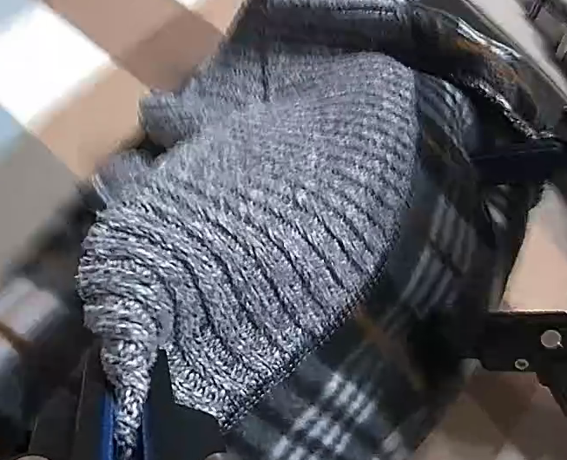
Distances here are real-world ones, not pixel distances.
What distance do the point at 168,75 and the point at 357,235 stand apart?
0.537 ft

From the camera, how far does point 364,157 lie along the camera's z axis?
0.545ft

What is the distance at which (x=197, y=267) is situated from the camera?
128 mm

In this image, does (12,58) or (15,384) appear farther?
(12,58)

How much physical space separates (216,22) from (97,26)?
0.226 feet

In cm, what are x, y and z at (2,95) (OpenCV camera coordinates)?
(-13.9, -7.0, 23.8)

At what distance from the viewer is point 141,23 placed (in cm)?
27.9

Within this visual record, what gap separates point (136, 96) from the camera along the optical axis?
0.853 ft

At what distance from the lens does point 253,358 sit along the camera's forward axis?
136 millimetres

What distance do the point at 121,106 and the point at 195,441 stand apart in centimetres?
20.6

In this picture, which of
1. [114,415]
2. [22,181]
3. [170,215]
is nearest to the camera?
[114,415]

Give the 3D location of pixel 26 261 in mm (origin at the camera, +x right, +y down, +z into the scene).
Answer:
(-110, 14, 213)

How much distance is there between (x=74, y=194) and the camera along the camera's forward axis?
0.231m

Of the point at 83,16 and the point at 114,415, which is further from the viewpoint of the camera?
the point at 83,16

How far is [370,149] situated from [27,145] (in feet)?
0.536

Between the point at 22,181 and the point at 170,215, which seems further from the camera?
the point at 22,181

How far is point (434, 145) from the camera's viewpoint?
7.53 inches

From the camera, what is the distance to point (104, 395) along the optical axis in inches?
3.77

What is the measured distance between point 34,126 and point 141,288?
16.1cm

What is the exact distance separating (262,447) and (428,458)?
0.411 ft

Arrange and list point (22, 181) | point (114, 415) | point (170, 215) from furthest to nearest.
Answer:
1. point (22, 181)
2. point (170, 215)
3. point (114, 415)

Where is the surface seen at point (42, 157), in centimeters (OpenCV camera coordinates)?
(-11.2, -3.5, 23.3)

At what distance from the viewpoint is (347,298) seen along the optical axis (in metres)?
0.152
